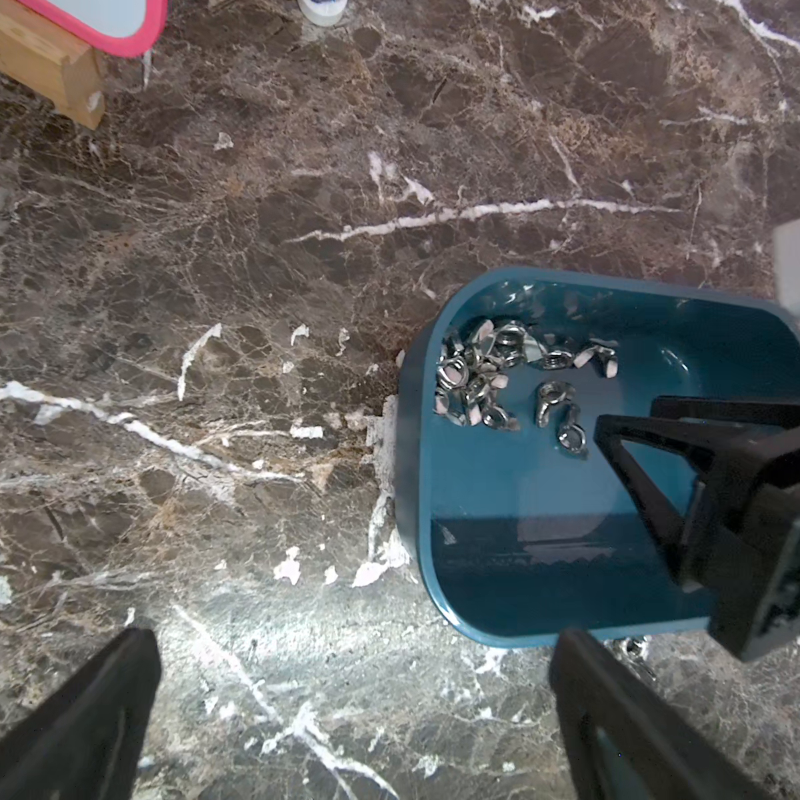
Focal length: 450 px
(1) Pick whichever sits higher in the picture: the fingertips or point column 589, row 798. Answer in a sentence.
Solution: In the picture, the fingertips appear higher than point column 589, row 798.
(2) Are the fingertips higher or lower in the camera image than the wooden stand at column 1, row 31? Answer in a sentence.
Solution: The fingertips are lower in the camera image.
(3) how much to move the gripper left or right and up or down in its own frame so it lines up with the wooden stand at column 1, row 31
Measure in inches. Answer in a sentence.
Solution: The gripper should go 4.9 inches left and 5.0 inches up.
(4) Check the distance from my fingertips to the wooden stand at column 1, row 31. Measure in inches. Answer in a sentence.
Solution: Distance is 8.8 inches.
